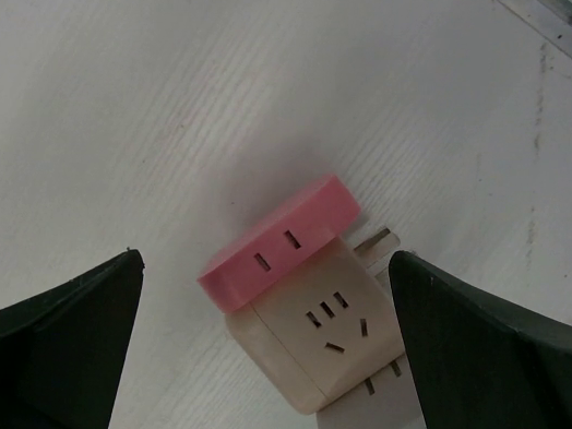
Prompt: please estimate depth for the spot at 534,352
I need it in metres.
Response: 0.072 metres

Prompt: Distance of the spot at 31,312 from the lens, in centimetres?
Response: 8.9 centimetres

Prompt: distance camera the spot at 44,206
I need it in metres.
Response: 0.208 metres

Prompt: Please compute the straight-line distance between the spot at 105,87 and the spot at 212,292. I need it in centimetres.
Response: 11.1 centimetres

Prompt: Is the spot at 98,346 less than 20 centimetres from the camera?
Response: yep

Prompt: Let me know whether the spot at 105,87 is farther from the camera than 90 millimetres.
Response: yep

